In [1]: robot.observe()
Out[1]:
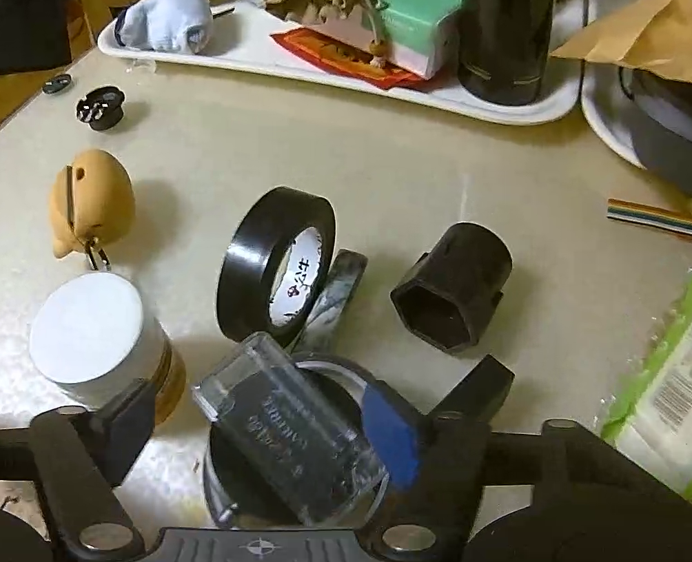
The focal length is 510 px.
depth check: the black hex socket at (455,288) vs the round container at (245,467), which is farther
the black hex socket

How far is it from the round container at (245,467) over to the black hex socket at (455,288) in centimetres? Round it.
11 cm

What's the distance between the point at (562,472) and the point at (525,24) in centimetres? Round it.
30 cm

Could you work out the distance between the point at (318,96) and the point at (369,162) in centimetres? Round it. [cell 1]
8 cm

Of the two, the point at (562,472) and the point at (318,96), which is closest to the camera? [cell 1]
the point at (562,472)

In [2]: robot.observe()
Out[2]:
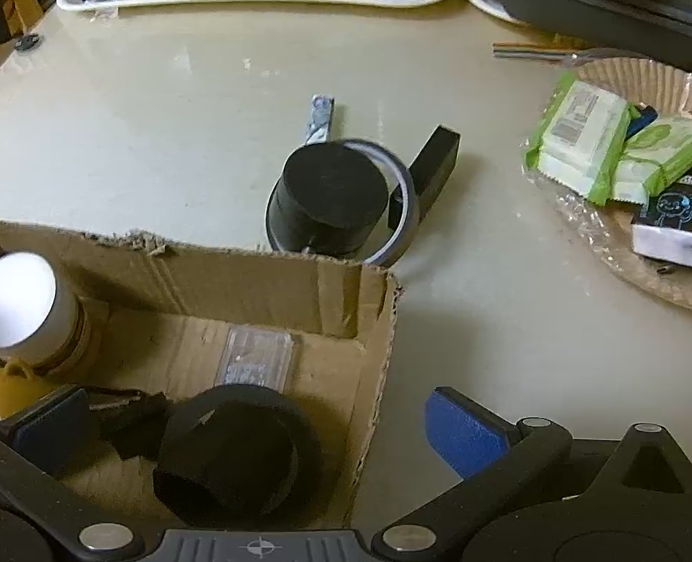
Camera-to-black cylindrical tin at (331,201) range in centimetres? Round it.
26 cm

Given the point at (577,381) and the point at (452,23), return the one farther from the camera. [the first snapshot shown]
the point at (452,23)

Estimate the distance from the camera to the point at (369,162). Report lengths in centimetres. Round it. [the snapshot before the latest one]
32 cm

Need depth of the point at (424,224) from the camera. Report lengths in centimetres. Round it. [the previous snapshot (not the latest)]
29 cm

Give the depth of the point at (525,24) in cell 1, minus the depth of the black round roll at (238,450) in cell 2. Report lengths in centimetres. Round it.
9 cm

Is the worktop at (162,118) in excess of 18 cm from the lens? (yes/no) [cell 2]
yes

